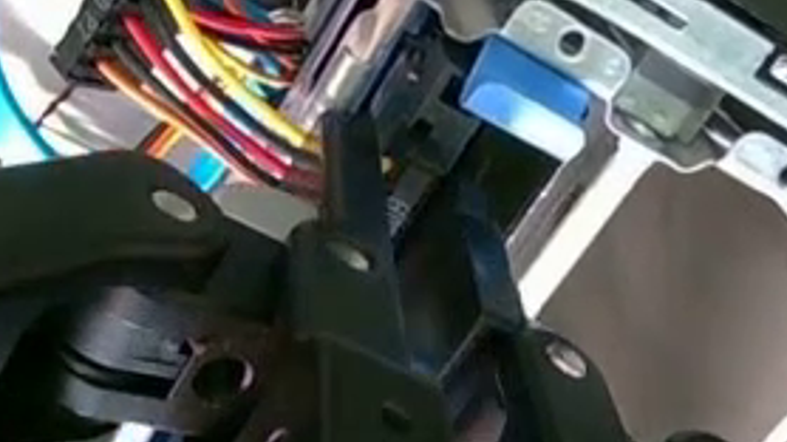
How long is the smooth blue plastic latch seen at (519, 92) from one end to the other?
0.016 m
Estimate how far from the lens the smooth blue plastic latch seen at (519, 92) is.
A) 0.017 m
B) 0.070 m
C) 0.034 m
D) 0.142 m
D
